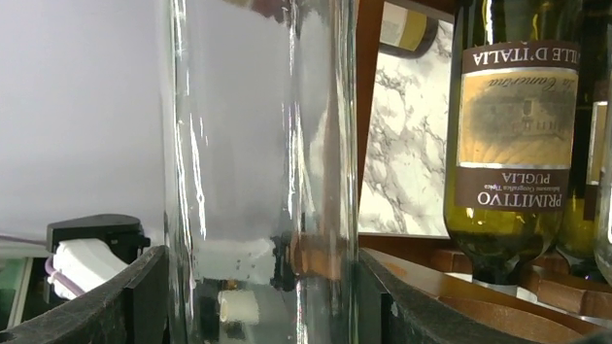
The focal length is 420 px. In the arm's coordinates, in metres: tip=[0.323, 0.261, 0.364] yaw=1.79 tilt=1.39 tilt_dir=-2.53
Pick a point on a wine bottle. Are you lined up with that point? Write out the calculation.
Wine bottle: at (512, 95)
Spot straight below the gripper: (599, 274)
Gap right in the picture ≈ -0.004 m
Gap up in the picture ≈ 0.103 m
Picture right, in the arm's axes = (cos(yaw), sin(yaw)) = (cos(1.79), sin(1.79)) = (-0.217, 0.976)
Picture up, in the arm's axes = (-sin(yaw), cos(yaw)) = (-0.976, -0.217)
Move = gap right × picture right + gap up × picture up = -0.004 × (-0.217, 0.976) + 0.103 × (-0.976, -0.217) = (-0.100, -0.026) m
Goal = tip + move = (0.323, 0.261) + (-0.100, -0.026) = (0.223, 0.235) m
Length of the move = √((-0.100)² + (-0.026)²) = 0.103 m
Lined up (within 0.02 m)? 0.103 ≥ 0.02, so no
